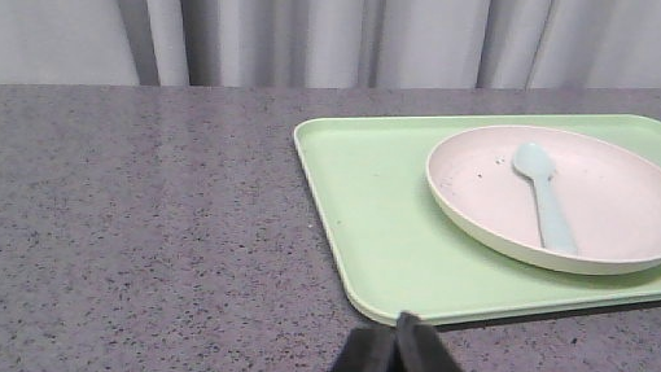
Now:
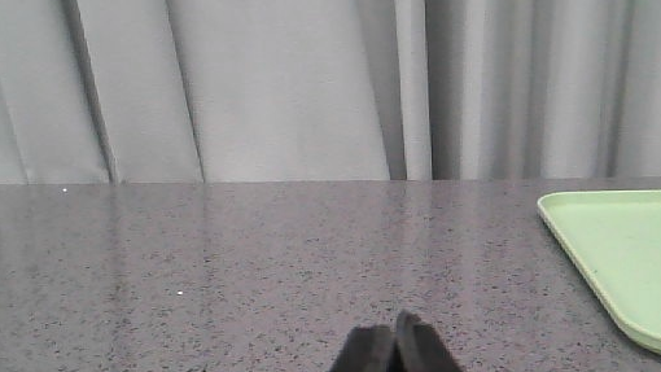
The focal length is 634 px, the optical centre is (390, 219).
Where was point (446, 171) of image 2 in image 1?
[205, 74]
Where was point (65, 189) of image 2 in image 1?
out of view
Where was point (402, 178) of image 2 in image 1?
[153, 83]
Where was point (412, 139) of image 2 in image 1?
[163, 40]
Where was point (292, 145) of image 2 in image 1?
[13, 43]
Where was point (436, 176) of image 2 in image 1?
[192, 81]
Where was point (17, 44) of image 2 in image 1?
out of view
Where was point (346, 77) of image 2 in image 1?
out of view
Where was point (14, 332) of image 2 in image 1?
out of view
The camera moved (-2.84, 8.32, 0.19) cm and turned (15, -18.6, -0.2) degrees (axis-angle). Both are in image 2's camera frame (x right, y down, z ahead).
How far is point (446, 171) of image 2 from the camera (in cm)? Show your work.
In image 1: (205, 74)
Lens distortion: small
With the camera's turn undone = (205, 74) rotated by (-15, 18.6, 0.2) degrees = (419, 246)
Parallax in y = 246 - 171 = 75 px
Pixels from centre = 246 - 219 = 27 px
Depth = (focal length * move down - pixels from centre * move ahead) / parallax = (634 * 8.32 - 27 * 0.19) / 75 = (5274.88 - 5.13) / 75 = 5269.75 / 75 = 70.3 cm
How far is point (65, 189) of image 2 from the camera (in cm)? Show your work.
In image 1: out of view, so can't triangulate
Depth ≈ 65.6 cm
